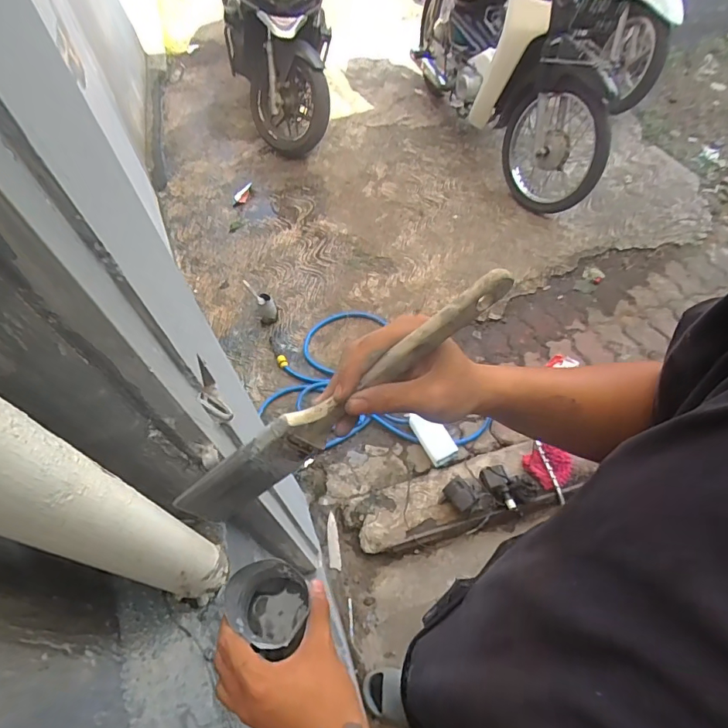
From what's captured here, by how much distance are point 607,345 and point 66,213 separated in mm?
1904

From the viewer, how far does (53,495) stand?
0.309 m

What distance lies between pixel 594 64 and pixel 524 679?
2.331 meters

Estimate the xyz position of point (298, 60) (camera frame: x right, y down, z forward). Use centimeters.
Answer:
(-33.0, -150.2, 234.7)

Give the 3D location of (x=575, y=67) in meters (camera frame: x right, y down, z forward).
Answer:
(0.849, -1.184, 1.910)

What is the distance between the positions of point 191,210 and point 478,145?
161.9cm

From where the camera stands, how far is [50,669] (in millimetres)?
422

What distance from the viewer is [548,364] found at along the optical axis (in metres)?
1.739

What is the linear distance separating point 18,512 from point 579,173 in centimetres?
268.4

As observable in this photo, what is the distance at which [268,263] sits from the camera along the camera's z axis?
217.9 centimetres

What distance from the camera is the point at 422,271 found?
2108 mm

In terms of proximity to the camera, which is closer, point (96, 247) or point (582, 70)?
point (96, 247)

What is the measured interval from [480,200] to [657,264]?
34.45 inches

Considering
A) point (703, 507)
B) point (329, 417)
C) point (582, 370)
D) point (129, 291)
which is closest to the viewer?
point (703, 507)

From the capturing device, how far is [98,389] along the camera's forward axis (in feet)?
1.234

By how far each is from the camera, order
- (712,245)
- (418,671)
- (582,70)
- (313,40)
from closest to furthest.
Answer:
(418,671), (582,70), (712,245), (313,40)

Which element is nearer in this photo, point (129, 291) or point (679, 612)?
point (679, 612)

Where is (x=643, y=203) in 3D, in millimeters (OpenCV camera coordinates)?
(1384, -784, 2315)

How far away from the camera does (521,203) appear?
2316mm

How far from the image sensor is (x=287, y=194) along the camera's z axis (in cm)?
245.6

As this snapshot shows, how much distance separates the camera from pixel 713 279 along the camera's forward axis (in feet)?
6.577

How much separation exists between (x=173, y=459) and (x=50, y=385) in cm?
18.1

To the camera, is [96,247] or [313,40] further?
[313,40]
